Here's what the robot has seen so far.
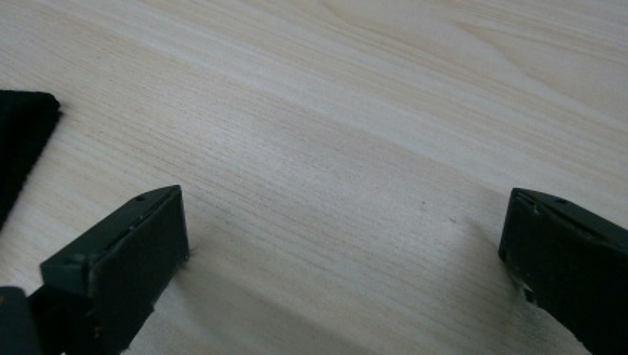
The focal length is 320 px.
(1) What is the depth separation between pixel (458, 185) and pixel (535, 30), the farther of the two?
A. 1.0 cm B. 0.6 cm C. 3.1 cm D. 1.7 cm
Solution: C
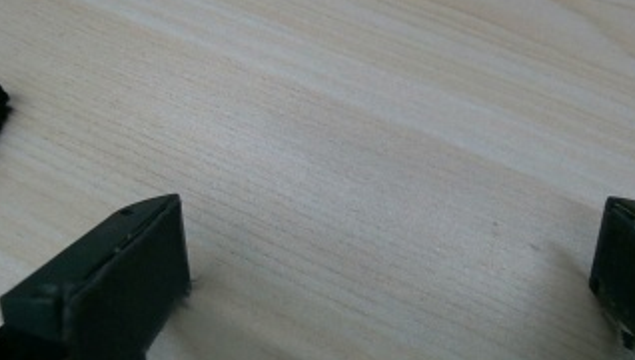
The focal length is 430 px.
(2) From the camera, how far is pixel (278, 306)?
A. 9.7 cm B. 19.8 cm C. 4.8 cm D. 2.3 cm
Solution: A
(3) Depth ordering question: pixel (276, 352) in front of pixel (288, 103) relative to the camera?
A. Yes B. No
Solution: A
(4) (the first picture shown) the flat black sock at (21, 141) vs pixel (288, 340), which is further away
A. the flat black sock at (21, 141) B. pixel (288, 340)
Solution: A
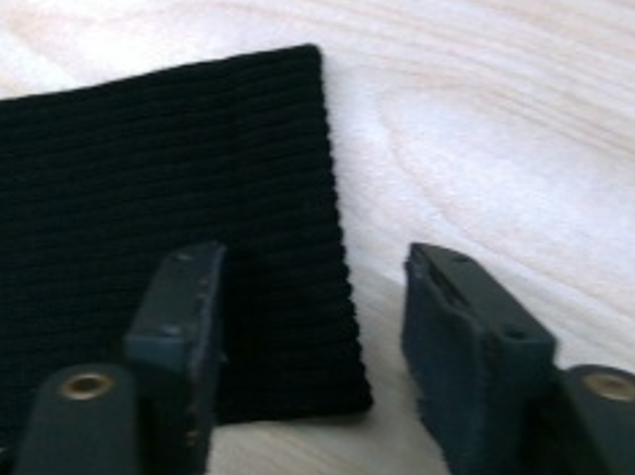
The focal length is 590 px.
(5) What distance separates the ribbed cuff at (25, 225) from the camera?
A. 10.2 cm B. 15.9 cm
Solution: A
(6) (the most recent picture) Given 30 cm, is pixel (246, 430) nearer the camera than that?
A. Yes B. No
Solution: A
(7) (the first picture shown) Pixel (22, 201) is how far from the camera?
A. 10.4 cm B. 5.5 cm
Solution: A
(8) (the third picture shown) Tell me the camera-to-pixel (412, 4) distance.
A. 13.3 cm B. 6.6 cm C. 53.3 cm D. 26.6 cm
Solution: A
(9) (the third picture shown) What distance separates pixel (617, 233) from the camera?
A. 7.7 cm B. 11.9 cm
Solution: B
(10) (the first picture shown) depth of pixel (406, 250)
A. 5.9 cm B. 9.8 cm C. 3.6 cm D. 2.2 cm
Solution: B
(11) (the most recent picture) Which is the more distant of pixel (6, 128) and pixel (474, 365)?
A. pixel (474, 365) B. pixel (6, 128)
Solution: B
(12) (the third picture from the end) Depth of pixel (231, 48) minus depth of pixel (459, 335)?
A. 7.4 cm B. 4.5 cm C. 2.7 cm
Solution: B
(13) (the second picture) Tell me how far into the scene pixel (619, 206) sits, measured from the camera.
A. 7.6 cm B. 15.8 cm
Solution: A
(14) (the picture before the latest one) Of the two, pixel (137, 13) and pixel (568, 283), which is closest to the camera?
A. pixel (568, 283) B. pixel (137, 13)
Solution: A
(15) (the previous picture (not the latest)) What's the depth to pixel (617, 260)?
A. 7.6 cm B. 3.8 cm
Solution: A
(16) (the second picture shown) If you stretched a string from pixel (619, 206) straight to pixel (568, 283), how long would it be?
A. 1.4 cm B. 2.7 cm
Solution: B
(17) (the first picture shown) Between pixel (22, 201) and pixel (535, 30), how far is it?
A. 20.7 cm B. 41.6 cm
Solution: A
